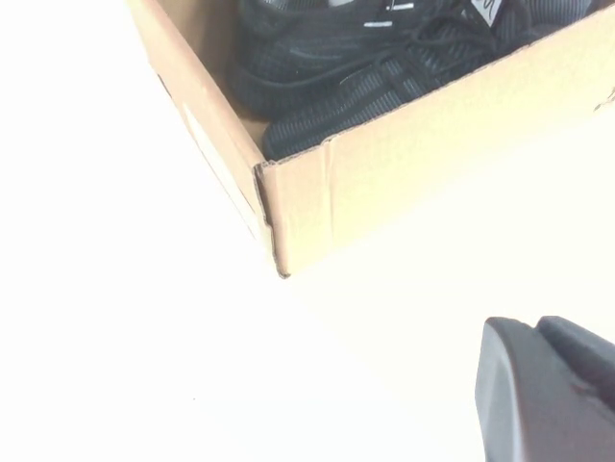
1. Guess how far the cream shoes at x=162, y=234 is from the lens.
Not in the image
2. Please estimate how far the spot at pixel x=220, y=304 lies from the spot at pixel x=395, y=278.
0.120 m
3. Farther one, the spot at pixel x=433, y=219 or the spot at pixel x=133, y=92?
The spot at pixel x=133, y=92
